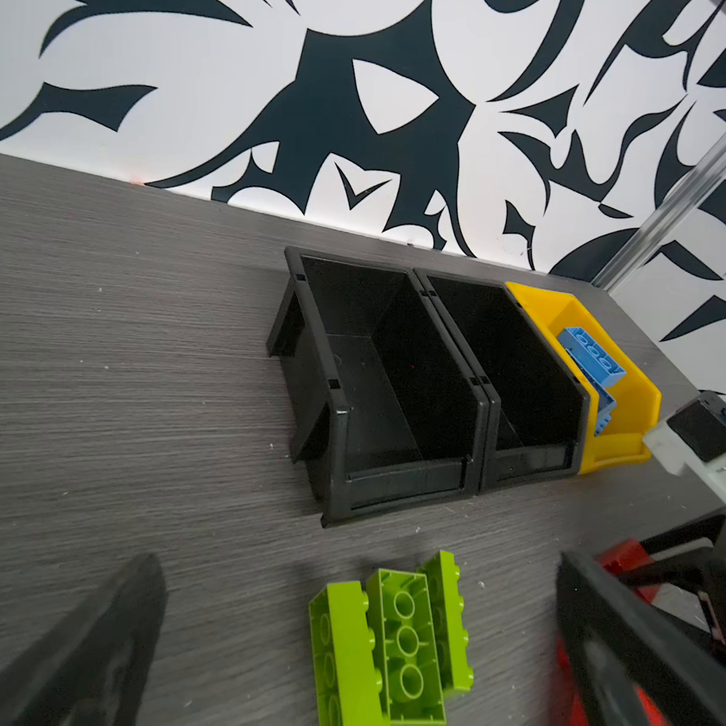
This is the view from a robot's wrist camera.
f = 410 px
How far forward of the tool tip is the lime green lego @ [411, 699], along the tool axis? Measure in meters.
roughly 0.04 m
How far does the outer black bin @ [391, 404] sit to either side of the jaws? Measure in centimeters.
right 3 cm
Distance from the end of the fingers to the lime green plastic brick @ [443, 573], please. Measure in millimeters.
roughly 168 mm
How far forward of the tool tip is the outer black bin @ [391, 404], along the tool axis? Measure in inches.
roughly 9 in
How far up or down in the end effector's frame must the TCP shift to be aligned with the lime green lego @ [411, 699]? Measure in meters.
down 0.15 m
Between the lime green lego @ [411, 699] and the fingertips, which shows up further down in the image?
the lime green lego @ [411, 699]
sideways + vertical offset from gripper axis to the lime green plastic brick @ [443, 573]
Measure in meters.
right 0.05 m, then down 0.13 m
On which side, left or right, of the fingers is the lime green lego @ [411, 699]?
right
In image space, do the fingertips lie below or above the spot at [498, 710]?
above
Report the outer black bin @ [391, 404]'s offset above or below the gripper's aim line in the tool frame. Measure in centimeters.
down 11 cm
